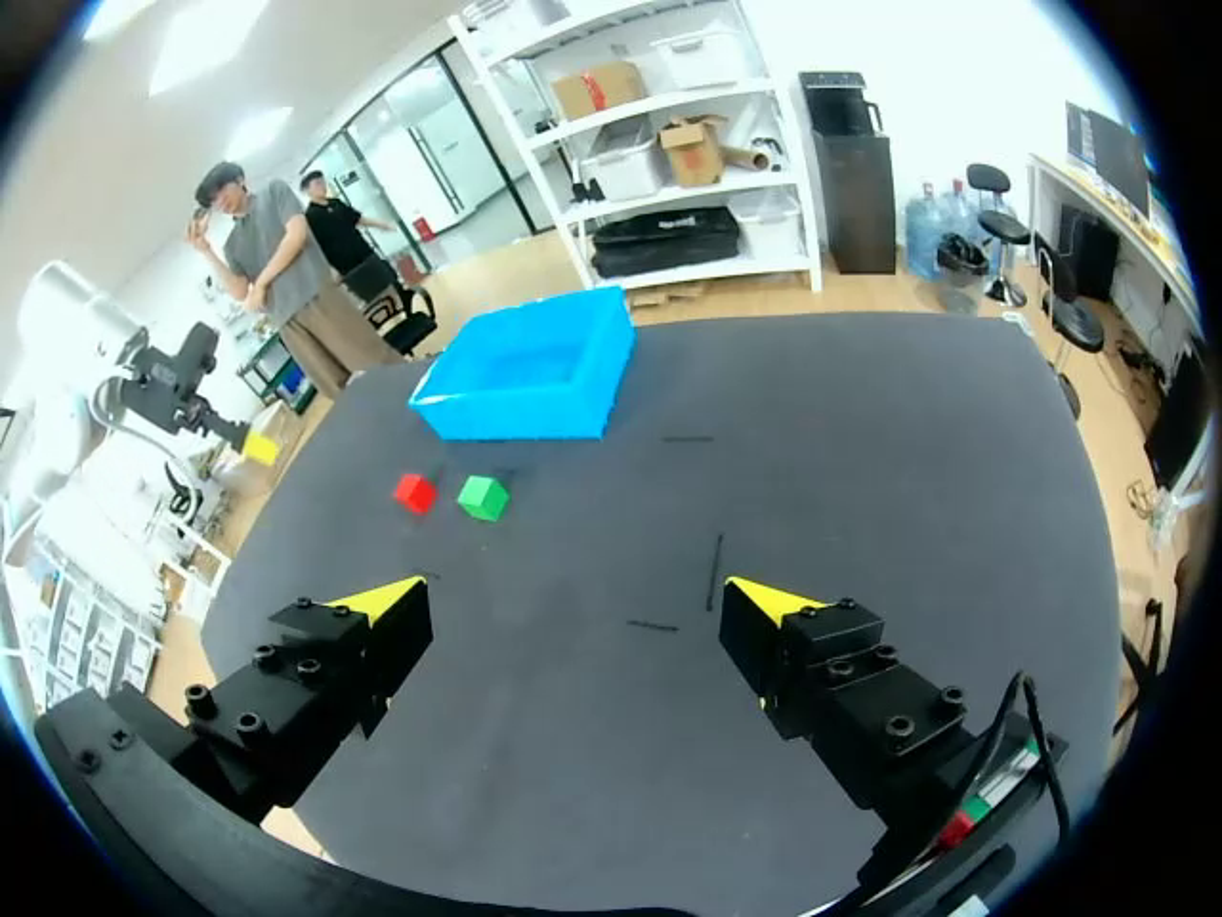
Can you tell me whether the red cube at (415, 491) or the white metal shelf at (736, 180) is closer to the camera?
The red cube is nearer.
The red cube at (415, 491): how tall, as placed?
It stands 3 centimetres high.
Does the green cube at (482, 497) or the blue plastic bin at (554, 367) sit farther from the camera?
Looks like the blue plastic bin.
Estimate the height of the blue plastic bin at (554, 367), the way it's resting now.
It's 8 centimetres tall.
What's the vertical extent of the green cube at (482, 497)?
It's 3 centimetres tall.
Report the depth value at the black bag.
171 centimetres.
